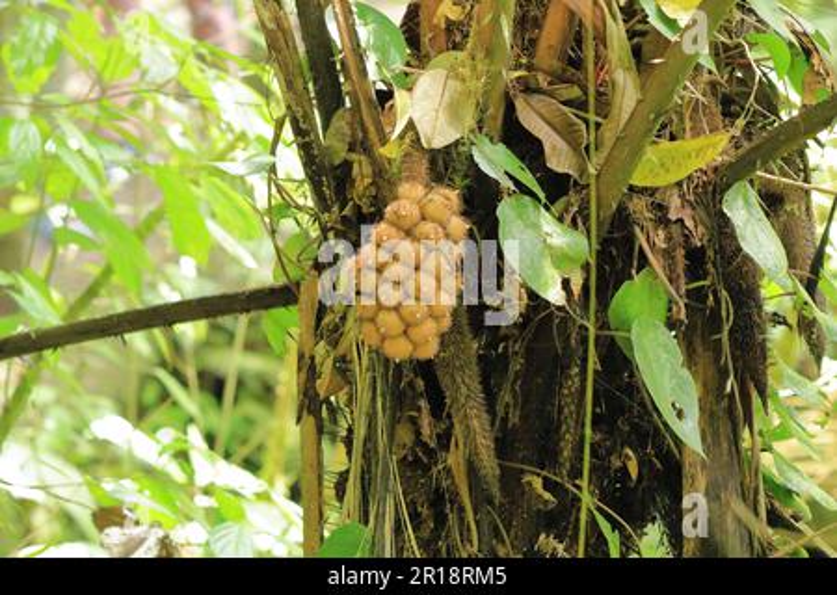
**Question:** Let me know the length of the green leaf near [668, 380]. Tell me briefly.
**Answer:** Maybe 0.5 feet.

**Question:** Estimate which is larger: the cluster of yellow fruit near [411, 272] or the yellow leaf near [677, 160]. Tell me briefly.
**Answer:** The cluster of yellow fruit, by longest dimension.

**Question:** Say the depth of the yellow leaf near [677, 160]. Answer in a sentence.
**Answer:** It's roughly 6.7 feet from the lens.

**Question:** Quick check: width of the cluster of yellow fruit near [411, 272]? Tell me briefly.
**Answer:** 0.4 feet or so.

